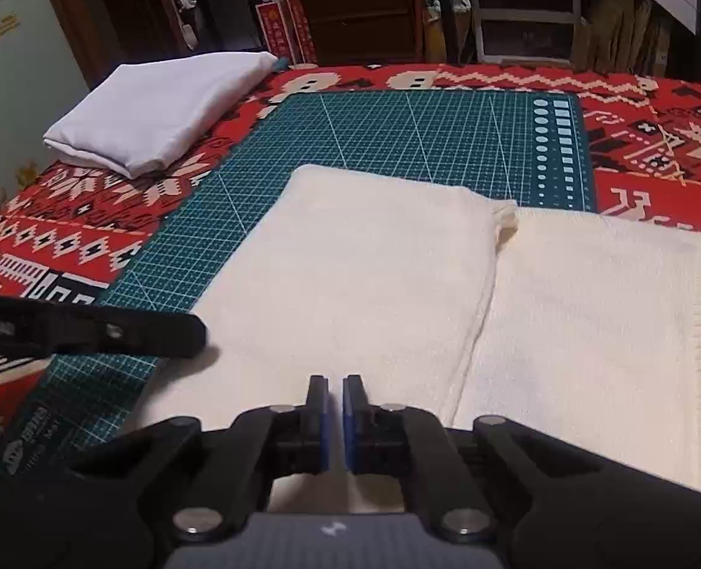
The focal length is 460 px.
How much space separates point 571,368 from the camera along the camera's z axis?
0.16 m

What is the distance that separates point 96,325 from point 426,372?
0.13 metres

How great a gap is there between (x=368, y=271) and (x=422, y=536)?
0.16 metres

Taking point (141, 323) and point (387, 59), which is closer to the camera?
point (141, 323)

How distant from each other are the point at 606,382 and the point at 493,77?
1.206 ft

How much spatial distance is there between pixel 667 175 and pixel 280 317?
274 mm

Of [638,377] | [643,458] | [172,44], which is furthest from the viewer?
[172,44]

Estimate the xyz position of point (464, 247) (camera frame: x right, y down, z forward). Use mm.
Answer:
(53, -17, 206)

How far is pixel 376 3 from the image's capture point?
4.890ft

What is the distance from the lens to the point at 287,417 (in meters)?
0.10

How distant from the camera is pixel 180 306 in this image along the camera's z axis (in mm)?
253

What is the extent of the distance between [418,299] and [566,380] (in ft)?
0.23

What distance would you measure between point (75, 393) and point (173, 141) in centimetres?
25.5

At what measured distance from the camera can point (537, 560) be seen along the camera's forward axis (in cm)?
4.6

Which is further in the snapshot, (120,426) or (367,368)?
(120,426)

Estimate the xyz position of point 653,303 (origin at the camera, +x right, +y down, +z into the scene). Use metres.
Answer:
(0.136, 0.009, 0.172)

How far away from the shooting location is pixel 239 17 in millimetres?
2070

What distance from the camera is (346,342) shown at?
0.18m

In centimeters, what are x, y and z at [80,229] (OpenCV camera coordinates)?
(-24.0, -4.9, 35.4)

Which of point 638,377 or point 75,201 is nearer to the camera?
point 638,377

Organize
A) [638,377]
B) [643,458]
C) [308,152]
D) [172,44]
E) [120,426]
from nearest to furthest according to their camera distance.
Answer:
[643,458] → [638,377] → [120,426] → [308,152] → [172,44]

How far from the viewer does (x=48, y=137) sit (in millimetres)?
464

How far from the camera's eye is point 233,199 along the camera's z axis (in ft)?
1.07
